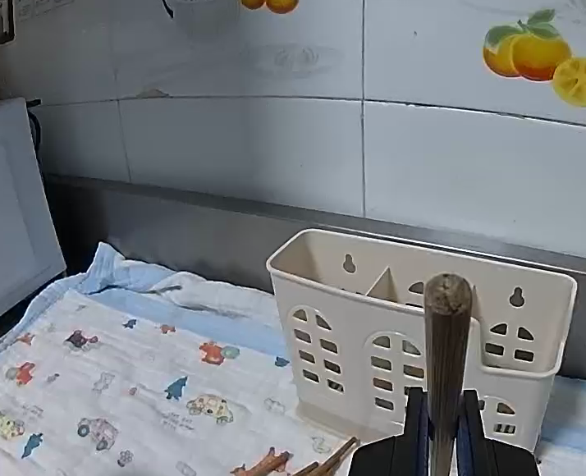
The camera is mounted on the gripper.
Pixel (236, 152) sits 20.2 inches from the camera.
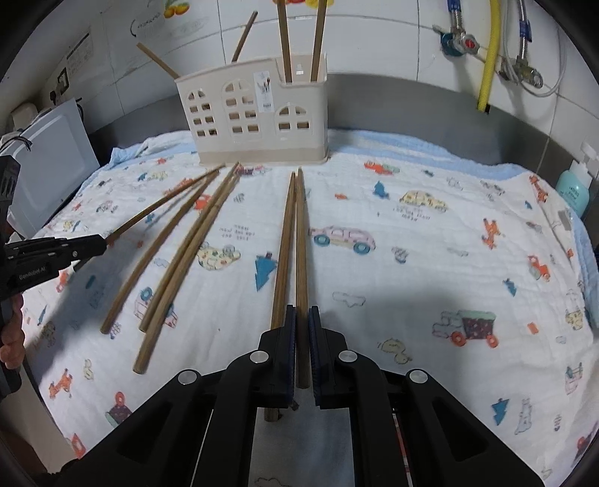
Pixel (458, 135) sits 11.3 inches from the camera.
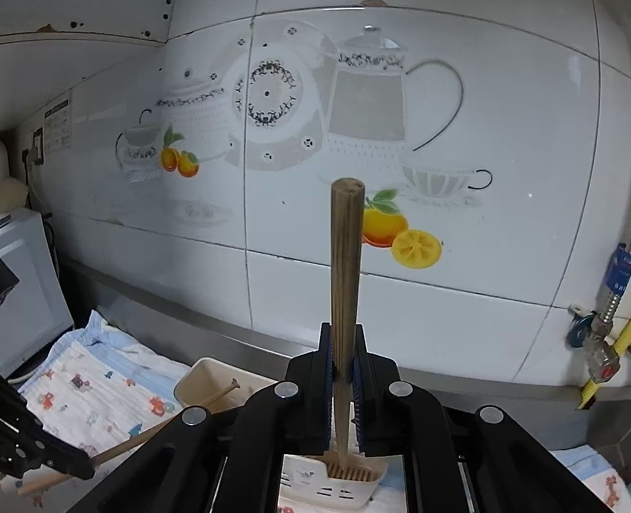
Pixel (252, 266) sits 12.9 inches from the camera.
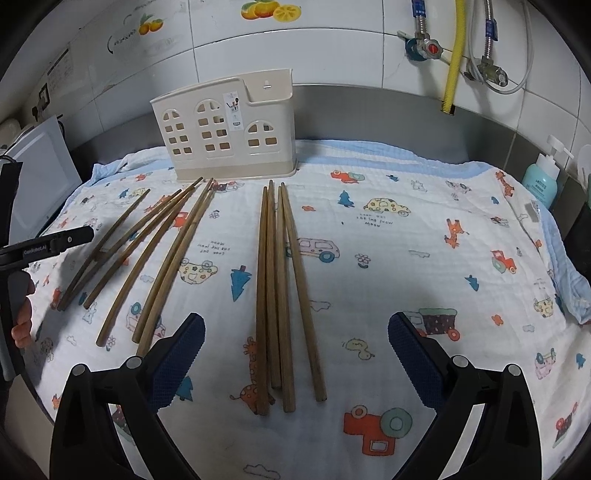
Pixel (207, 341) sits 5.9 inches from the camera.
